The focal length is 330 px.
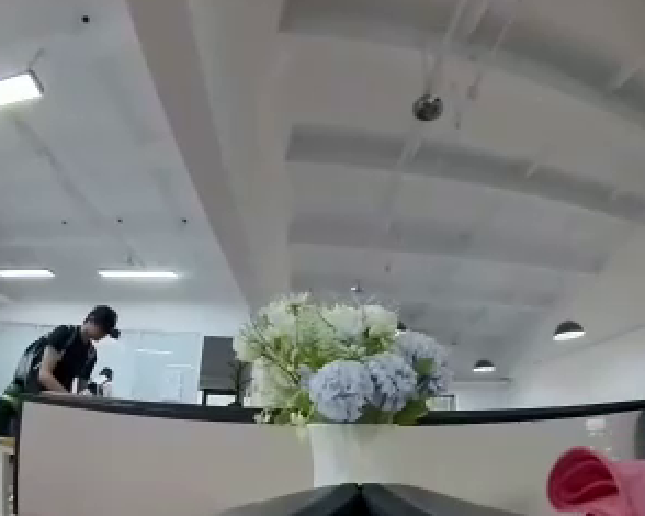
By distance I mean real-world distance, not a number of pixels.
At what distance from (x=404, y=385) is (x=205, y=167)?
1.64 metres

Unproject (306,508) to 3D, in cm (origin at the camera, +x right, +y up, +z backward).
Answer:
(-0.6, -6.9, -7.6)

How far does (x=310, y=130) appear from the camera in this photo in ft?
10.36

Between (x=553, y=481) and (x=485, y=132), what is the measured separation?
11.471 ft

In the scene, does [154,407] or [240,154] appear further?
[240,154]

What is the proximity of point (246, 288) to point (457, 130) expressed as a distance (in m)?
2.48

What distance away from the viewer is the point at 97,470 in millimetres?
457

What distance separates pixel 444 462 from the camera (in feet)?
1.62

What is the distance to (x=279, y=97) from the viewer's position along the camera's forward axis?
9.229 ft

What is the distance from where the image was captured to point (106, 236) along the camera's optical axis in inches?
175.18

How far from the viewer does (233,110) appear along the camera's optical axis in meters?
1.64

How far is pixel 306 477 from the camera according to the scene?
0.48 metres

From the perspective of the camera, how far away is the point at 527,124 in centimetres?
281.6

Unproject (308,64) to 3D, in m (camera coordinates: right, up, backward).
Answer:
(-0.132, 1.545, -2.559)

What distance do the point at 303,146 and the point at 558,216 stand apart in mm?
3292

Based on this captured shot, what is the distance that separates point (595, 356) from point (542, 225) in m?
2.80

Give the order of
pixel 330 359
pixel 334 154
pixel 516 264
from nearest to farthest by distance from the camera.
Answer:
1. pixel 330 359
2. pixel 334 154
3. pixel 516 264

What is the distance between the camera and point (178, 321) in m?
5.01

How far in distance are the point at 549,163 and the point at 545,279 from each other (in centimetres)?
261.6

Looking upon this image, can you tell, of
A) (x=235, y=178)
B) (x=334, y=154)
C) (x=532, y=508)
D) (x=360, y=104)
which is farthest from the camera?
(x=334, y=154)

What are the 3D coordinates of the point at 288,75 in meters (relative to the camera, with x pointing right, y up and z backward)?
(-0.292, 1.502, -2.658)

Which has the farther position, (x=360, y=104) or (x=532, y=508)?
(x=360, y=104)

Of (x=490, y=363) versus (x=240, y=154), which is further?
(x=490, y=363)
